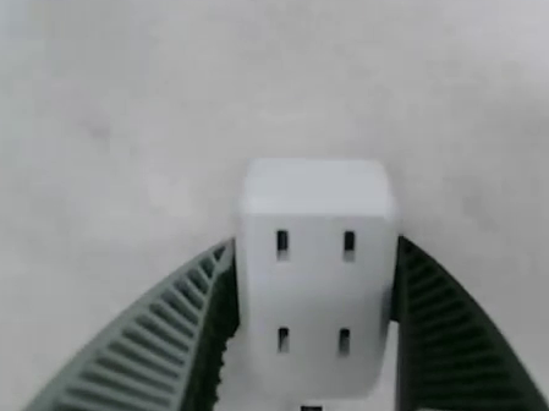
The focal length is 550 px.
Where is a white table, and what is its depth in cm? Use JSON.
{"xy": [78, 48], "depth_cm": 10.1}
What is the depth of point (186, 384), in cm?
8.7
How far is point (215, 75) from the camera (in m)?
0.104
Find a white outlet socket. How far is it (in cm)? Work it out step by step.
Pixel: (318, 213)
Opposite edges: (238, 278), (393, 281)
Size in the image = sqrt((393 - 238)^2 + (281 - 278)^2) = 155 px
Real size ≈ 3.0 cm
Depth = focal length * real size / size in the image = 550 * 3.0 / 155 = 10.6 cm
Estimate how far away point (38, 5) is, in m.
0.097
